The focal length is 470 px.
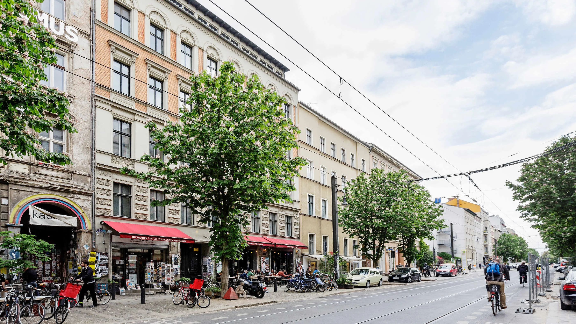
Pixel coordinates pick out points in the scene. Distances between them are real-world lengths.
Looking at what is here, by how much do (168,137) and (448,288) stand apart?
2126 centimetres

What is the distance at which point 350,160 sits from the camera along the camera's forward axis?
51.6m

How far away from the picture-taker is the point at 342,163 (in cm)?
4856

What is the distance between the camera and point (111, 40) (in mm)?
23656

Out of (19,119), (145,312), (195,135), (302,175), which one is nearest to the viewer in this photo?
(19,119)

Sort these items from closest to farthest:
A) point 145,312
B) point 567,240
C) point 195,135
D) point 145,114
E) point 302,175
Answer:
1. point 145,312
2. point 195,135
3. point 145,114
4. point 567,240
5. point 302,175

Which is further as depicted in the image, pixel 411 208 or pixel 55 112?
pixel 411 208

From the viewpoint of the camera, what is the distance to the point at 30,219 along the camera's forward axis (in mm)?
18547

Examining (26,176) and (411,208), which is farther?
(411,208)

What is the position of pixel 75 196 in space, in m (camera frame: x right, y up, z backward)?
(-9.37, -1.54, -20.64)

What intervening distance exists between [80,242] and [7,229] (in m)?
3.33

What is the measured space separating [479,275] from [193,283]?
56920 millimetres

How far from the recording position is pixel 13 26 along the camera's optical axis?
40.5 ft

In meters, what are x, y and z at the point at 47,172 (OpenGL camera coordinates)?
(-10.10, -0.43, -19.64)

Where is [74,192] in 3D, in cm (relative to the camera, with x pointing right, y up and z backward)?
(-935, -132, -2055)

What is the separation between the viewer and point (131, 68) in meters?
25.0

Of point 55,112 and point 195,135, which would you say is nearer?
point 55,112

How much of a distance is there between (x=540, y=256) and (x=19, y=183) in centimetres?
2240

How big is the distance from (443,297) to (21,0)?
20652mm

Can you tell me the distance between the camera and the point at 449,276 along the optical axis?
58781 mm

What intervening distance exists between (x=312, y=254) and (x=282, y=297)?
18.3m

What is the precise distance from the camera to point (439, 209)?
151ft

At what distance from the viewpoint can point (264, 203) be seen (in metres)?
21.7
